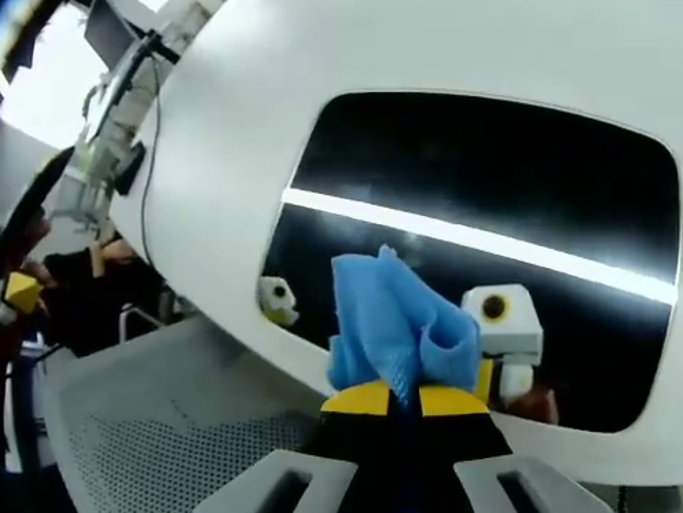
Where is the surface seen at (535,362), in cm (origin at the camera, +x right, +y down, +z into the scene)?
(8.2, 4.7, 9.9)

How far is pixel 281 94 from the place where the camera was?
0.22 metres

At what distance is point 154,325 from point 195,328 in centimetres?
92.2

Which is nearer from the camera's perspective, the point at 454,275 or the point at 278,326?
the point at 454,275

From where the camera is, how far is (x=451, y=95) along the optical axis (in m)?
0.14

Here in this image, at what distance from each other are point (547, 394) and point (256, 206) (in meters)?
0.21

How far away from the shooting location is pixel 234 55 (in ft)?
1.00

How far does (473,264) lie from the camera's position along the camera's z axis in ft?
0.40

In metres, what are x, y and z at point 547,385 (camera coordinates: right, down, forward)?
(0.088, 0.059, 0.095)

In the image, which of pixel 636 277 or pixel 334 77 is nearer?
pixel 636 277

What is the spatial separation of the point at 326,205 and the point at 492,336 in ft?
0.37

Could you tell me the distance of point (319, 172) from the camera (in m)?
0.17

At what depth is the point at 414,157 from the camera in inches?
5.74

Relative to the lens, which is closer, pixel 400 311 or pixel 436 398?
pixel 436 398

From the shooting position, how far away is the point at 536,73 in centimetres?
12.0

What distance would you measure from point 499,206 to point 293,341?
0.14 m

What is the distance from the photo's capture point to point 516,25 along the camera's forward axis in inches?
5.14

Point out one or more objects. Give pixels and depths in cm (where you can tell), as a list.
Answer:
- bunched blue cloth [396,326]: 11.1 cm
- mirror [485,171]
- grey mesh chair [142,460]
